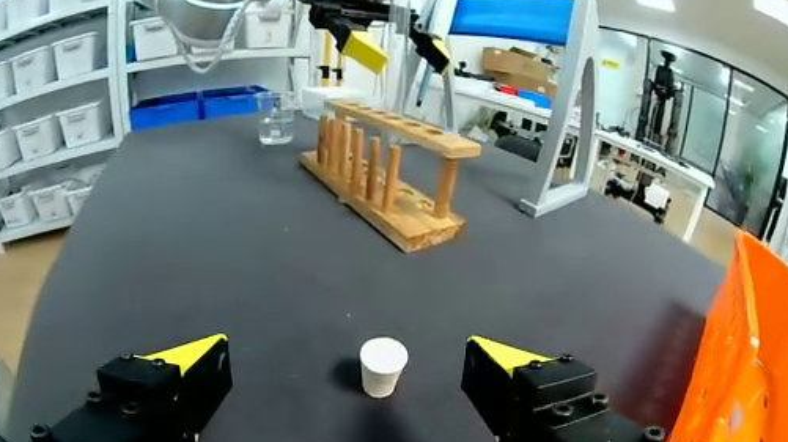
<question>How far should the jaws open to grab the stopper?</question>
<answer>~0.8 inches</answer>
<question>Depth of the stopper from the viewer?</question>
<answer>~5.3 inches</answer>
